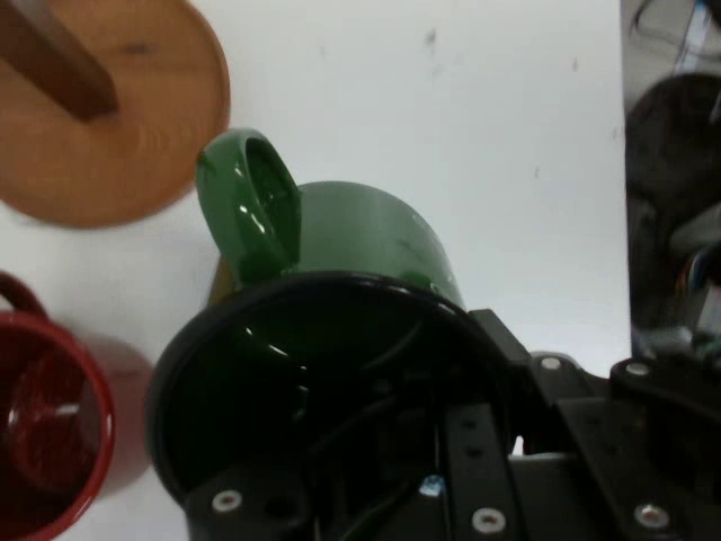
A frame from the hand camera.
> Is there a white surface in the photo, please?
Yes, there is.
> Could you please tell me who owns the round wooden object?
Sorry, the photo can't show that.
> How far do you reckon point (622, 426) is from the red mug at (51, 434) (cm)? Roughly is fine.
31 cm.
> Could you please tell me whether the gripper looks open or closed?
It seems closed on something.
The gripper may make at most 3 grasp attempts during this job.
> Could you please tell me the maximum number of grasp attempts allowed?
The gripper may make at most 3 grasp attempts.
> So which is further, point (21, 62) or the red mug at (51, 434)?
The red mug at (51, 434).
